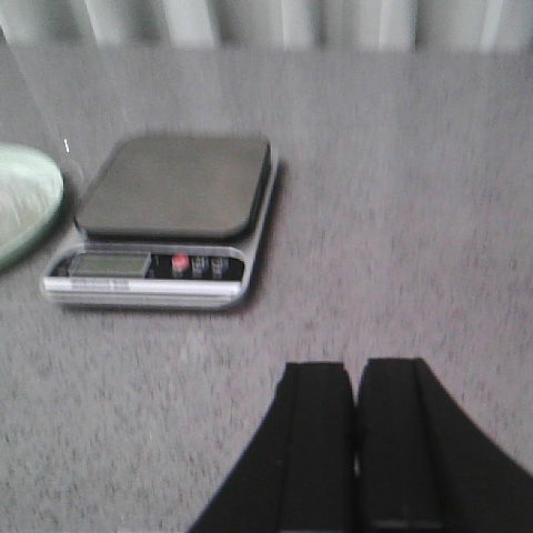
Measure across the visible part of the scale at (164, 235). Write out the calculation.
Real size ≈ 14.0 cm
Opposite edges: (76, 219), (264, 224)
Size in the image = √((264 - 76)² + (224 - 219)²) = 188 px
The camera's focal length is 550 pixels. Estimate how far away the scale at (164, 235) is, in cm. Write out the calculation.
Distance = focal length · real size / size in the image = 550 · 14.0 / 188 = 41.0 cm
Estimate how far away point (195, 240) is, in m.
0.411
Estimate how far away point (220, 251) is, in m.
0.409
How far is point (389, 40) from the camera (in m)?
0.728
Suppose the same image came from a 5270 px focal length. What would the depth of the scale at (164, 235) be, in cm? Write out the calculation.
Distance = focal length · real size / size in the image = 5270 · 14.0 / 188 = 392.4 cm
